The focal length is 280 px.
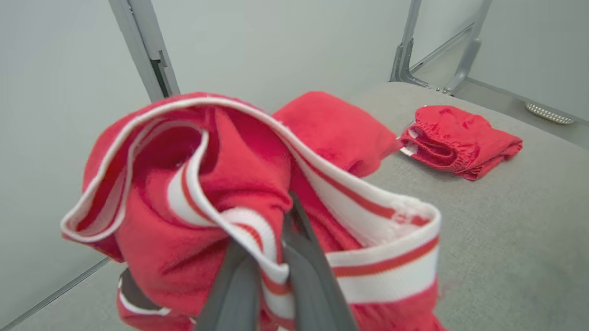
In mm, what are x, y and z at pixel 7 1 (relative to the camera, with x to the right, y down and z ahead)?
(-397, -230, 353)

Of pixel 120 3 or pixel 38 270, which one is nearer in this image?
pixel 120 3

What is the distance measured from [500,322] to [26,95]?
2.382ft

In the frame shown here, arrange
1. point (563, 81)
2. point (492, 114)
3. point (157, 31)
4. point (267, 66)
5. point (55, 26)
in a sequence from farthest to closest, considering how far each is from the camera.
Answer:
point (563, 81), point (267, 66), point (492, 114), point (157, 31), point (55, 26)

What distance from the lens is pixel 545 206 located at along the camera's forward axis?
1.374 feet

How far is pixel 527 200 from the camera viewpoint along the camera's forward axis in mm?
425

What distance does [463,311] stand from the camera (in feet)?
1.013

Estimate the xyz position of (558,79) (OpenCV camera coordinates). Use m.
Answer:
(0.900, -0.294, 0.970)

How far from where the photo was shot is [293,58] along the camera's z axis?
2.626ft

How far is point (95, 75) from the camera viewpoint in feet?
1.562

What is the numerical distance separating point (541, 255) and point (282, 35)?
2.239 ft

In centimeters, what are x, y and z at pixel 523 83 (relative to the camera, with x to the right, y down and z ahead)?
(84.7, -30.3, 106.3)

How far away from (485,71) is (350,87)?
561mm

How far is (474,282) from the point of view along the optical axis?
0.334 metres

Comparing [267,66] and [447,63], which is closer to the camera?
[267,66]

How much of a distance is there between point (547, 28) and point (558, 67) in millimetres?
135

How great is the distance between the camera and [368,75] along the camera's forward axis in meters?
1.122

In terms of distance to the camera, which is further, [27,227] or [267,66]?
[267,66]

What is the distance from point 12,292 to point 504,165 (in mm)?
991

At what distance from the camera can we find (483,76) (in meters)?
1.163

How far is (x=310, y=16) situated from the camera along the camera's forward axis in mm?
763

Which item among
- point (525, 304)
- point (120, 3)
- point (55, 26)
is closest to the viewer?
point (525, 304)

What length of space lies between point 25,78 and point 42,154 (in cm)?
13.5
